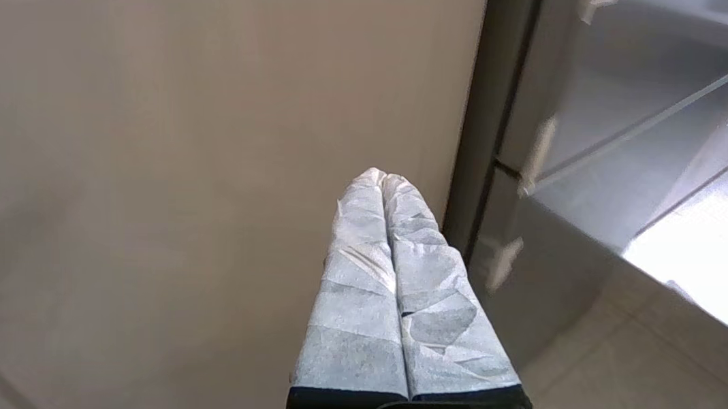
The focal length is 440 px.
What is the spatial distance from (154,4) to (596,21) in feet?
1.27

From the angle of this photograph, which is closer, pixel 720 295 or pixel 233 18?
pixel 233 18

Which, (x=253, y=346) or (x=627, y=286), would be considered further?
(x=627, y=286)

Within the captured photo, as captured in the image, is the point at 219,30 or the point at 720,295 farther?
the point at 720,295

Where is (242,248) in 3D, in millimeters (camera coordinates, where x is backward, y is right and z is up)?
(-442, -124, -44)

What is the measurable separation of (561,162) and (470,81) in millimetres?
169

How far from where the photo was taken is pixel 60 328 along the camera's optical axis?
1.201 ft

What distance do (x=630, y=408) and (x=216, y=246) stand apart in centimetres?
122.3

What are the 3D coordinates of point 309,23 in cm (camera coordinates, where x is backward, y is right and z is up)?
(-34.6, -4.3, 14.1)

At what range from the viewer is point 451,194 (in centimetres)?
67.0

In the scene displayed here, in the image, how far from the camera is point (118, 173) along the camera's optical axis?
32.0 centimetres

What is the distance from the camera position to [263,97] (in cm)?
35.8

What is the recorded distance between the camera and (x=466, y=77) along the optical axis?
501 mm

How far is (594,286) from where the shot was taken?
1.17m

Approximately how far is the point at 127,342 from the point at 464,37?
458mm

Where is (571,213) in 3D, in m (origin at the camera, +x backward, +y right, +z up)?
(-0.712, 0.324, -0.014)

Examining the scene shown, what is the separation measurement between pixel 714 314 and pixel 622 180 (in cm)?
95.6

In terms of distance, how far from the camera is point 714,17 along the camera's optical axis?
1.999 feet

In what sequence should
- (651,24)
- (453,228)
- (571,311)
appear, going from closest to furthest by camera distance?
1. (651,24)
2. (453,228)
3. (571,311)

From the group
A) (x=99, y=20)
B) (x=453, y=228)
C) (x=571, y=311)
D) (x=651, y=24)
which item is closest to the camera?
(x=99, y=20)

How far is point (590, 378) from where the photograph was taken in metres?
1.22

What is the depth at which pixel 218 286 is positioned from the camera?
1.489 ft

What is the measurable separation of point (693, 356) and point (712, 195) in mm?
762
